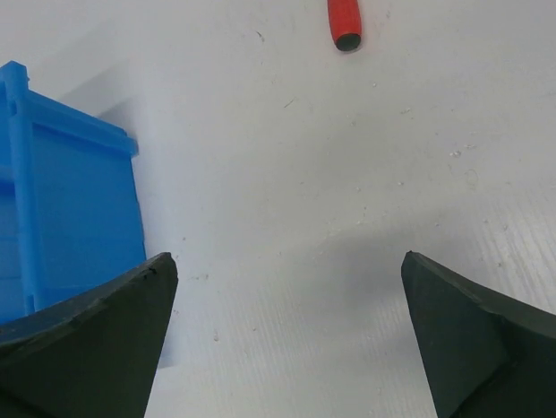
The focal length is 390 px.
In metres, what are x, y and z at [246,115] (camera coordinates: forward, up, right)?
(0.325, 0.078, -0.026)

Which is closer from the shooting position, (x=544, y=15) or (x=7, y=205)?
(x=544, y=15)

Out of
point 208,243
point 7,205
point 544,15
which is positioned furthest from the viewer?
point 7,205

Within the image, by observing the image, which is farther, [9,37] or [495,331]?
[9,37]

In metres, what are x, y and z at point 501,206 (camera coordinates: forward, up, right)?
(0.238, 0.001, 0.142)

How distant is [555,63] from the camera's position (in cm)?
23.6

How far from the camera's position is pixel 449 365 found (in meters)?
0.10

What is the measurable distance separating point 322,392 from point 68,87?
1.294ft

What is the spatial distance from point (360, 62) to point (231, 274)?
7.58 inches

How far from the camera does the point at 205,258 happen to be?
325 mm

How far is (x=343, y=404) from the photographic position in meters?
0.26

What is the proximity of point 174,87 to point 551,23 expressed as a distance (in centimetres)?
29.7

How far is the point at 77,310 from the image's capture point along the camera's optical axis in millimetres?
91

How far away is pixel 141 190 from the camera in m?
0.36

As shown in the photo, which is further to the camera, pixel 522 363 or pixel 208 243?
pixel 208 243

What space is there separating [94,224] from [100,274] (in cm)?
3.9

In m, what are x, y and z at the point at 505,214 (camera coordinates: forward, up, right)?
(0.237, -0.004, 0.143)

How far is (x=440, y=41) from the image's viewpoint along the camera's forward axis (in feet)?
0.87

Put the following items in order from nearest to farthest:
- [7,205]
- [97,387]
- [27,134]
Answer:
[97,387] < [27,134] < [7,205]

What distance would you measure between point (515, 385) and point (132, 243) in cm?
31.6

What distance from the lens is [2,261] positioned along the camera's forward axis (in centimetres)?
36.8

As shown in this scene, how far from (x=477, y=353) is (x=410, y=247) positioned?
0.577 feet

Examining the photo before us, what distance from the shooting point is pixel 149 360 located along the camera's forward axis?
0.12m
